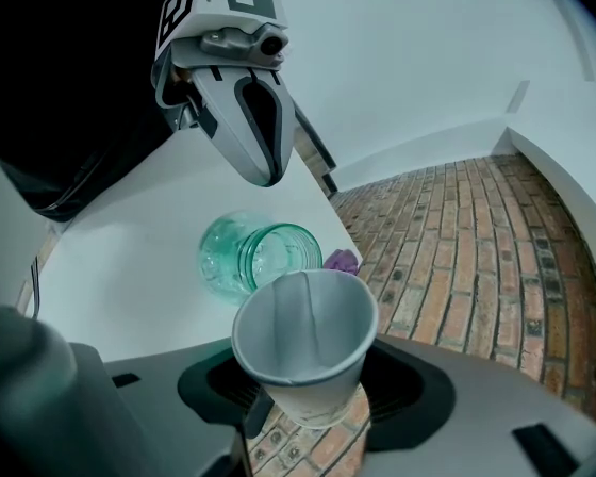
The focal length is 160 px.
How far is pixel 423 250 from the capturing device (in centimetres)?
40.2

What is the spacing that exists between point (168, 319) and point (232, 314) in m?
0.123

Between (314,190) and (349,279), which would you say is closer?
(349,279)

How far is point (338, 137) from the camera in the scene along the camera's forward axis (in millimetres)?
1223

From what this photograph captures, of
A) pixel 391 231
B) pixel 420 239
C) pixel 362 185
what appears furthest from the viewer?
pixel 362 185

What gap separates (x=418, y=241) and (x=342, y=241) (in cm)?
25.9

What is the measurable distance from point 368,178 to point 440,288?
1.125m

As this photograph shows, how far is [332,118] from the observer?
1.148 m

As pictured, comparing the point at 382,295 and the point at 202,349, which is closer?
the point at 202,349

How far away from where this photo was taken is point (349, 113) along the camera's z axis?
103.1 centimetres

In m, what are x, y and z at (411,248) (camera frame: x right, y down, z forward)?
(0.360, 0.026, 0.438)

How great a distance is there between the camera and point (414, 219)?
53.2cm

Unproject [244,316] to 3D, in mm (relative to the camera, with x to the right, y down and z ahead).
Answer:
(-29, 41, 77)

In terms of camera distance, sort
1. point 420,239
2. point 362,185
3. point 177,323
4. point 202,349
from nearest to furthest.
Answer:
1. point 202,349
2. point 177,323
3. point 420,239
4. point 362,185

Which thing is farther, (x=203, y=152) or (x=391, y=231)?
(x=391, y=231)

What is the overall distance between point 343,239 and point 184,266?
422mm

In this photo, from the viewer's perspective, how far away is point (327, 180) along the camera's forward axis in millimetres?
1494

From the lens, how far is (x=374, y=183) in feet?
3.693

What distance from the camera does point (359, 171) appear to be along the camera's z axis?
49.00 inches

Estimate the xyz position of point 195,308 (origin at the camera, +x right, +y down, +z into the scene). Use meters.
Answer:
(-0.195, 0.126, 0.258)

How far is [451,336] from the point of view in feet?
0.634

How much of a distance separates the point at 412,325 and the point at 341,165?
1392mm

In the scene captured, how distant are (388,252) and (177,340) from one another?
614 millimetres
